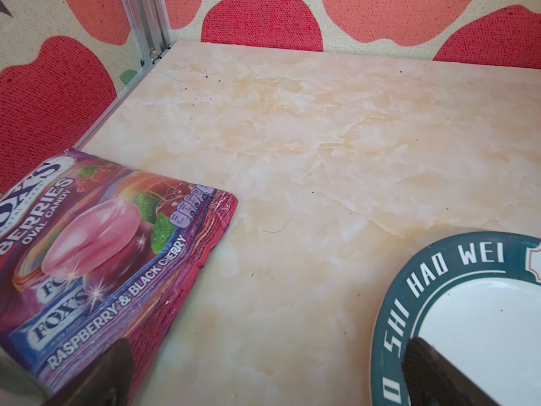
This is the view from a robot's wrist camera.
Operator: Which way is the purple candy packet seen at 70,241, left or right of the gripper jaws?
Robot: Left
Operator: Still short of the purple candy packet seen at 70,241 after the jaws advance 8.6 cm straight ahead? (Y/N)
Robot: N
